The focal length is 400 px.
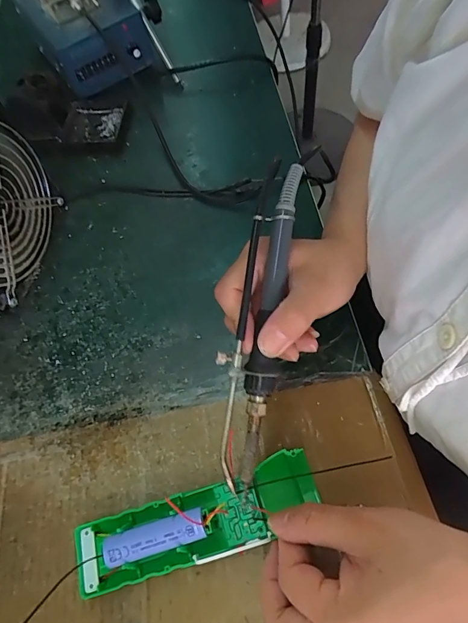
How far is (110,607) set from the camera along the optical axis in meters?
0.252

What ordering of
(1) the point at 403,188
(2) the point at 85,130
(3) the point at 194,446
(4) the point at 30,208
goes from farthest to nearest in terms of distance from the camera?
(2) the point at 85,130 > (4) the point at 30,208 > (3) the point at 194,446 > (1) the point at 403,188

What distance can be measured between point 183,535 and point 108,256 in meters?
0.252

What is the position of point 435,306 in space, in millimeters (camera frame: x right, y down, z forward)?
(106, -3, 210)

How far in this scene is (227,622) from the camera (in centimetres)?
24.4

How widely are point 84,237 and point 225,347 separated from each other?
0.187 m

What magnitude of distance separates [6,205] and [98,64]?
0.626ft

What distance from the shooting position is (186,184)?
0.406m

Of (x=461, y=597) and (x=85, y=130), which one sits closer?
(x=461, y=597)

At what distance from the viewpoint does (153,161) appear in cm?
41.8

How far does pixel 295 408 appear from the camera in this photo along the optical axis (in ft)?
0.987

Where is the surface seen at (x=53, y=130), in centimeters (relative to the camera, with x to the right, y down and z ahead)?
(-18.4, -18.5, 40.6)

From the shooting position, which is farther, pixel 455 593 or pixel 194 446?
pixel 194 446

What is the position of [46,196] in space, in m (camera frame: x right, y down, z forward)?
(-0.174, -0.107, 0.370)

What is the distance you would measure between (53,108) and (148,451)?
1.115ft

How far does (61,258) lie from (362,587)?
35.0cm

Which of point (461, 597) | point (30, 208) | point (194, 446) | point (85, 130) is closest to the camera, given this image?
point (461, 597)

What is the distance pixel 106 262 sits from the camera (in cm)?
37.9

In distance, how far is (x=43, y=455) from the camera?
0.299 meters

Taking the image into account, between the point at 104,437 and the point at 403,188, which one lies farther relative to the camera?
the point at 104,437

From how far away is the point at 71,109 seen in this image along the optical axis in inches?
16.43

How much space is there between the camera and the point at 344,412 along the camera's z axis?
0.973ft

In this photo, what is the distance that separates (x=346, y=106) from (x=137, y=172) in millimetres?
1235
